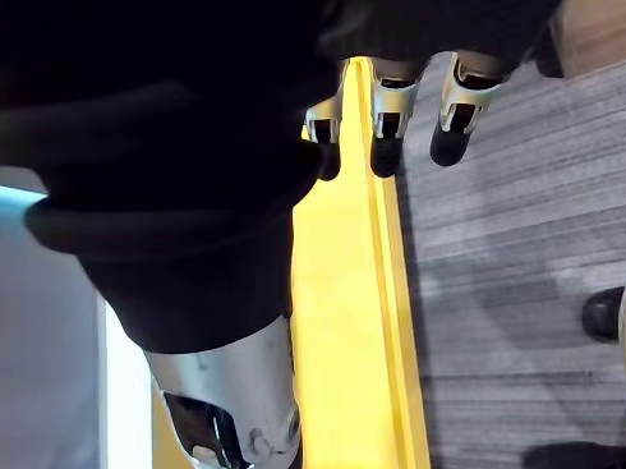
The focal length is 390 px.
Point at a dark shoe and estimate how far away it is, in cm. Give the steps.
Location: (602, 308)
Opposite edges: (598, 340), (604, 291)
Apparent span = sqrt((604 - 598)^2 + (340 - 291)^2) = 49 px
True span ≈ 6.6 cm
Depth = focal length * true span / apparent span = 390 * 6.6 / 49 = 52.5 cm
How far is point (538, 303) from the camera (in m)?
0.552
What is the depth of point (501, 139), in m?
0.603
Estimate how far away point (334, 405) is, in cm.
46.1
